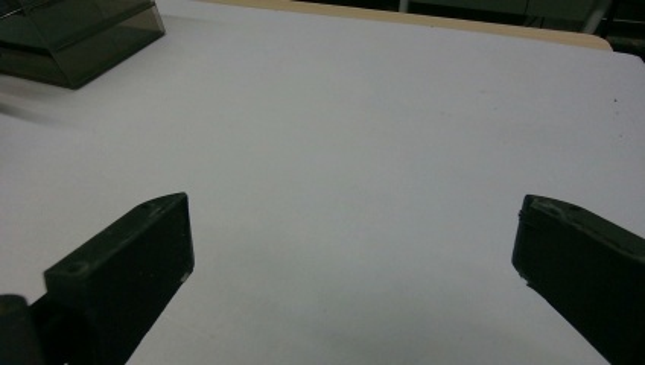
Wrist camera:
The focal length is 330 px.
1. In terms of distance to the camera, which is greater: the spot at (137, 107) or the table at (364, 137)?
the spot at (137, 107)
2. What's the depth of the spot at (457, 347) in this frame (centimetres)?
14.5 centimeters
3. Next, the distance between the spot at (137, 107) and the table at (364, 137). (Unit: centimetres)
20.1 centimeters
4. Determine whether the spot at (635, 105) is positioned at a distance of less than 60 centimeters from the camera. True or false?
true
5. Next: the spot at (26, 279) or the spot at (391, 67), which is closer to the camera?
the spot at (26, 279)
6. Of the spot at (406, 37) and the spot at (215, 81), which sits deeper in the scene?
the spot at (406, 37)
